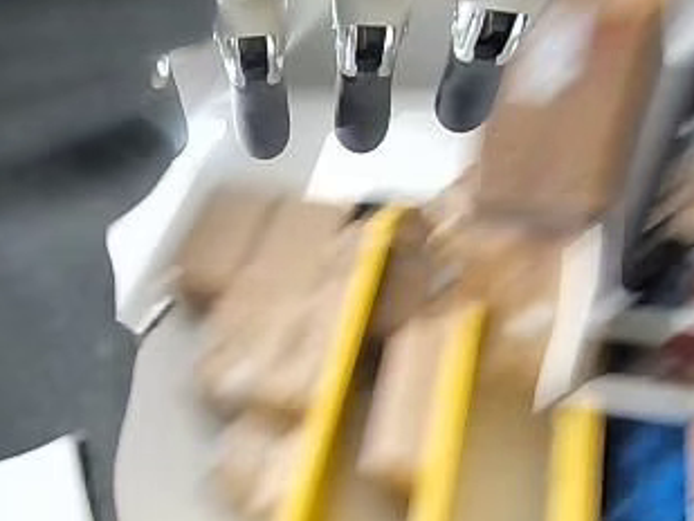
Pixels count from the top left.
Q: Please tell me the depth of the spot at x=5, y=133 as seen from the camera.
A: Somewhere near 6.4 cm.
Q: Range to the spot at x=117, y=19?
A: Somewhere near 6.1 cm.
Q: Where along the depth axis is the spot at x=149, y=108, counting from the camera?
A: About 7.6 cm.
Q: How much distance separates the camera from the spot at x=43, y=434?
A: I'd estimate 15.1 cm.
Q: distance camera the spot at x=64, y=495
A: Depth: 27.0 cm.
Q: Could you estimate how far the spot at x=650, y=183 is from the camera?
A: I'd estimate 113.5 cm.
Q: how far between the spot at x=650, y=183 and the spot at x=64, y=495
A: That's roughly 108.0 cm.
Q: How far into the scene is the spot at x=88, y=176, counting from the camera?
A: Estimated at 7.9 cm.
